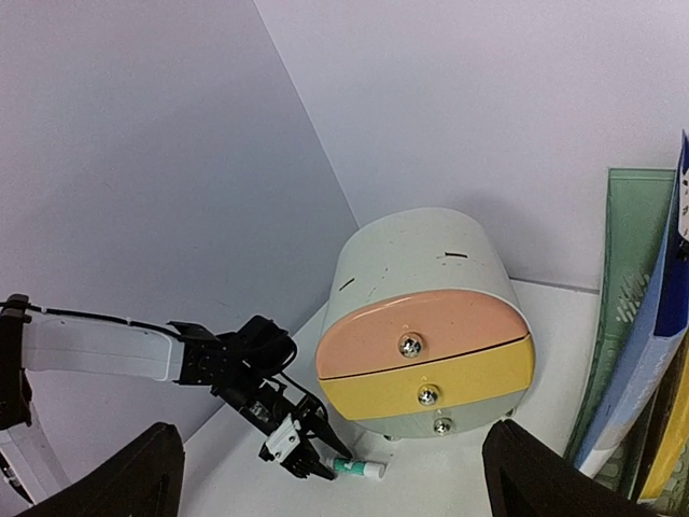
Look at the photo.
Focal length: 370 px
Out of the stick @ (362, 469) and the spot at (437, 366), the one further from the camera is the stick @ (362, 469).
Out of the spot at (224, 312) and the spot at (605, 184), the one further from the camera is the spot at (224, 312).
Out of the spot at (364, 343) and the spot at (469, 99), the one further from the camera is the spot at (469, 99).
